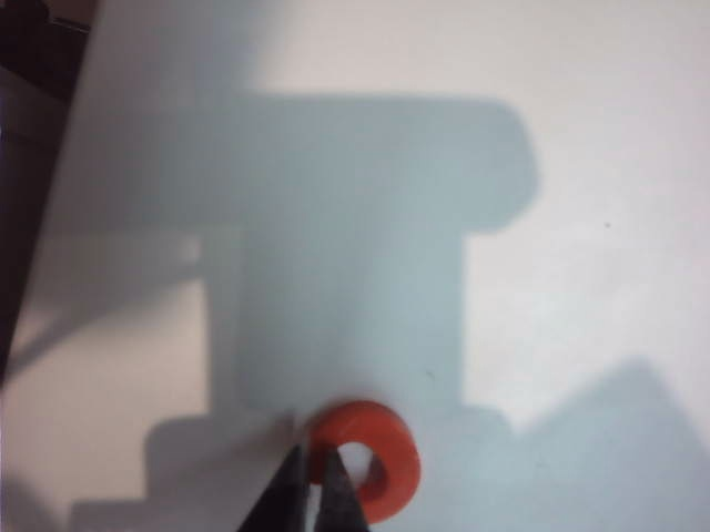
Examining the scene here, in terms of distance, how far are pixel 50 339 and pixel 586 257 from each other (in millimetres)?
110

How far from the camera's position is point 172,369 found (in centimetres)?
10.3

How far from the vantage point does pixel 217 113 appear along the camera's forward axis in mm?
98

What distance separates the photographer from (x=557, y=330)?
4.26 inches

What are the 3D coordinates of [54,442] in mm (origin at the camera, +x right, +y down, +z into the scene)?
(-62, 36, 102)

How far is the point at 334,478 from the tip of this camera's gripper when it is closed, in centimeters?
1.1

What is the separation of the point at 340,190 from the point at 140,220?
4.0cm

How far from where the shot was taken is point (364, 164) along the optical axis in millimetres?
102

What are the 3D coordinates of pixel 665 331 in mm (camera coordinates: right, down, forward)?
(66, 15, 110)

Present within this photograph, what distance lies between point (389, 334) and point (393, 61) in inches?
2.17

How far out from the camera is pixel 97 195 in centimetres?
9.8

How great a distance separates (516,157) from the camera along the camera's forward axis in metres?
0.104

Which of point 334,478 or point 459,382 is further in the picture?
point 459,382

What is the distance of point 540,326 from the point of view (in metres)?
0.108

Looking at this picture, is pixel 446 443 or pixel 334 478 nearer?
pixel 334 478

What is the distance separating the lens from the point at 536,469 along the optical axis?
0.364ft

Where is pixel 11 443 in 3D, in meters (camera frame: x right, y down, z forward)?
(-0.071, 0.036, 0.102)

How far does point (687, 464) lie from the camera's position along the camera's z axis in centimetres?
11.4

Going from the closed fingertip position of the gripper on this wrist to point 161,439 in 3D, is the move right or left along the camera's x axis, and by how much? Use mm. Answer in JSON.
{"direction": "left", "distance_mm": 32}

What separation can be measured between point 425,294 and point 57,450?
0.081 metres

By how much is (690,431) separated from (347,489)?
8.1 centimetres

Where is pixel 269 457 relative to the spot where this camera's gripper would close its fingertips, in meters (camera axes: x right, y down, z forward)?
(-0.010, 0.003, 0.010)

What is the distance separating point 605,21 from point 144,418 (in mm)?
123
